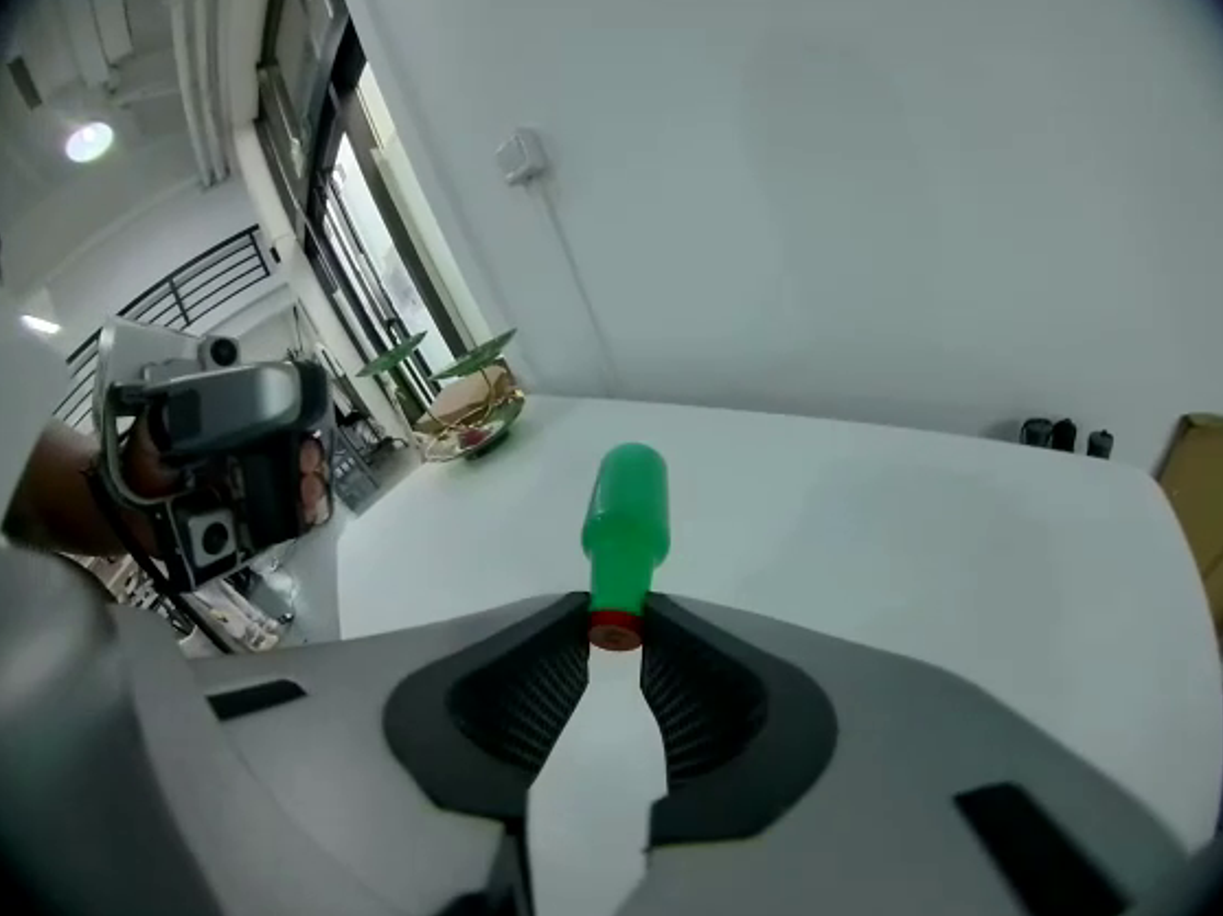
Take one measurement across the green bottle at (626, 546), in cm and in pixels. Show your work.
Actual span: about 3.2 cm
Edges: (581, 546), (669, 546)
Span in pixels = 669 - 581 = 88 px
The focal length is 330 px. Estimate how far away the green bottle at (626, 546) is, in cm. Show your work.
Depth = focal length * actual span / span in pixels = 330 * 3.2 / 88 = 12.0 cm
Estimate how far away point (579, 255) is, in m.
0.589
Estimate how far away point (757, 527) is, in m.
0.291
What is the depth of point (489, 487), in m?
0.540
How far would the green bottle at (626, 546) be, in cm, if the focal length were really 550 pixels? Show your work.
Depth = focal length * actual span / span in pixels = 550 * 3.2 / 88 = 20.0 cm
